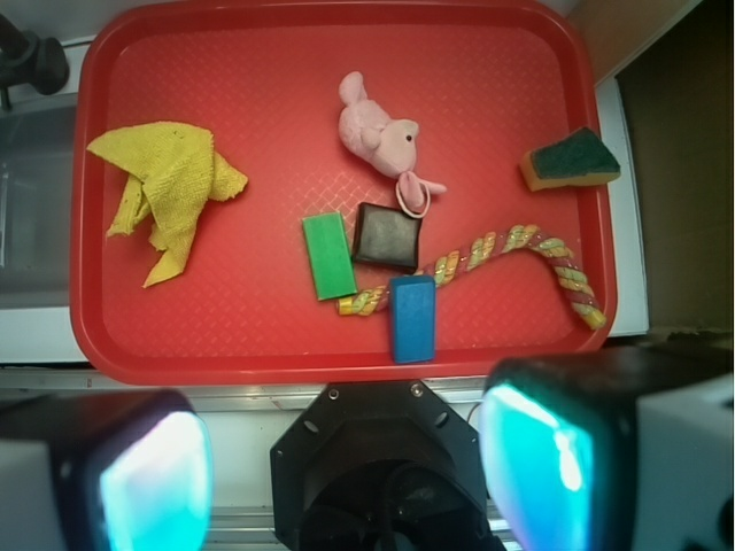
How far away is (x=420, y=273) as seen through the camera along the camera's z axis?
0.938ft

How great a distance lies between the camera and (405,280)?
27.0cm

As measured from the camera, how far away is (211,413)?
11.22 inches
